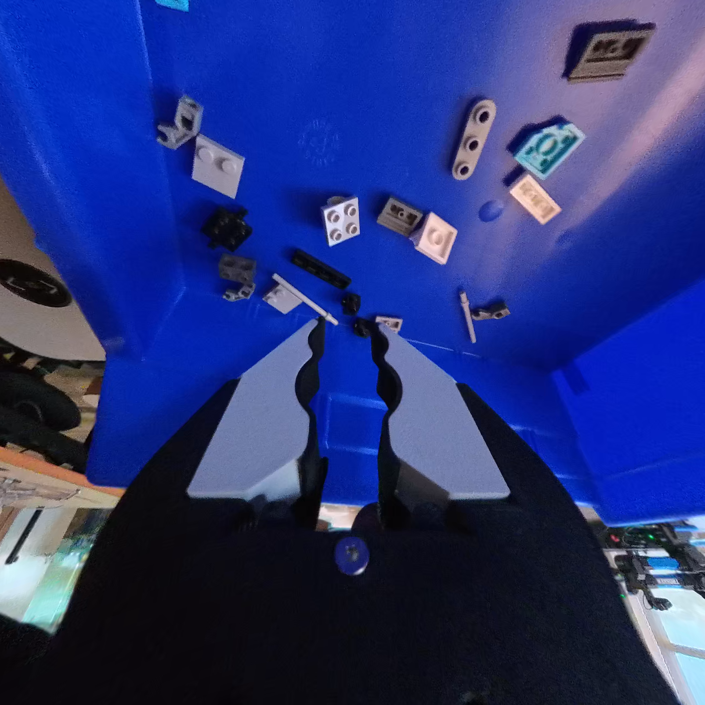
Question: Distance of pixel (690, 484) from the lens?
Options: 25.0 centimetres | 14.9 centimetres
Answer: 14.9 centimetres

Question: Need the camera-distance difference: pixel (6, 426) minus pixel (149, 160).
Options: 70.5 centimetres | 48.2 centimetres
Answer: 70.5 centimetres

Question: Estimate the distance from the camera to pixel (144, 141).
Options: 10.0 centimetres | 2.6 centimetres | 5.1 centimetres
Answer: 10.0 centimetres

Question: Pixel (238, 339) vs pixel (278, 360): is the first one nearer the camera?
Options: Yes | No
Answer: No

Question: Pixel (397, 164) — depth?
Options: 11.3 centimetres | 20.9 centimetres
Answer: 11.3 centimetres

